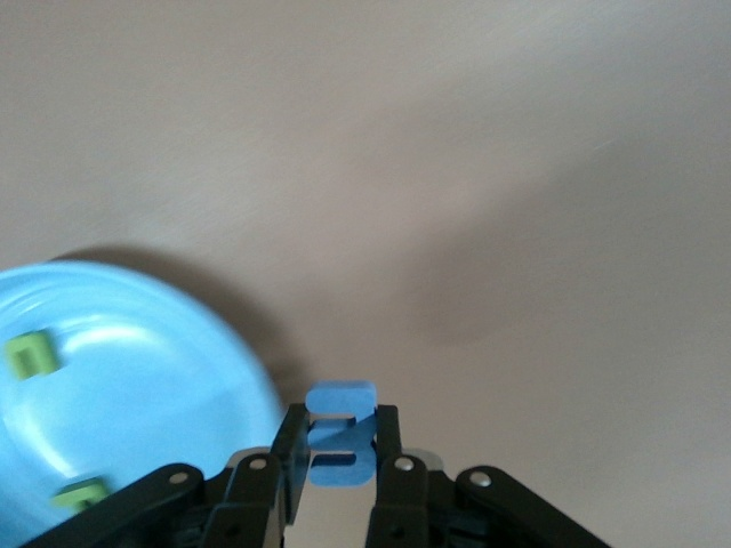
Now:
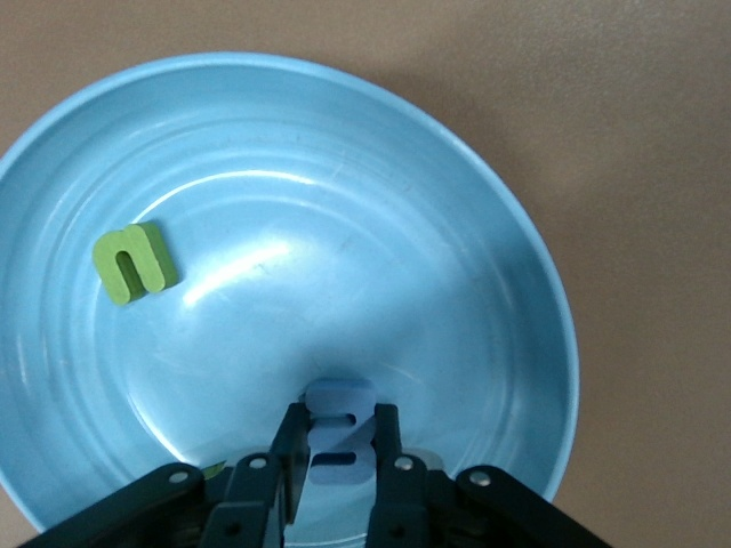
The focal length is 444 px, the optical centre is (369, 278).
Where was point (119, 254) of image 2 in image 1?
[21, 351]
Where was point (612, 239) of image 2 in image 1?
[325, 365]
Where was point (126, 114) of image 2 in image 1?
[27, 277]
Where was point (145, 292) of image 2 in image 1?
[35, 373]
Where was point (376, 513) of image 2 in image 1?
on the gripper
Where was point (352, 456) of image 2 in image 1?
moved
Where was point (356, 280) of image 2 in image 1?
[173, 376]
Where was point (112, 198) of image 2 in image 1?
[16, 316]
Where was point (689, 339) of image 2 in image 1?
hidden
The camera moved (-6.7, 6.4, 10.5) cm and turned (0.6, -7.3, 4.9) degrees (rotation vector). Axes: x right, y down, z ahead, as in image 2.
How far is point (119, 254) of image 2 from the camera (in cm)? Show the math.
Match in image 1: (21, 351)
Lens distortion: small
Corrected for the turn = (21, 351) rotated by (-0.6, 7.3, -4.9) degrees = (111, 374)
Parallax in y = 374 - 254 = 120 px
Pixels from centre = 374 - 278 = 96 px
Depth = (focal length * move down - pixels from centre * move ahead) / parallax = (444 * 6.4 - 96 * 10.5) / 120 = (2841.6 - 1008) / 120 = 1833.6 / 120 = 15.3 cm
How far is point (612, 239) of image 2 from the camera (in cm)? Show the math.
Match in image 1: (325, 365)
Lens distortion: small
Corrected for the turn = (325, 365) rotated by (-0.6, 7.3, -4.9) degrees = (389, 371)
Parallax in x = 389 - 612 = -223 px
Pixels from centre = 389 - 369 = 20 px
Depth = (focal length * move right - pixels from centre * move ahead) / parallax = (444 * (-6.7) - 20 * 10.5) / (-223) = (-2974.8 - 210) / (-223) = -3184.8 / (-223) = 14.3 cm
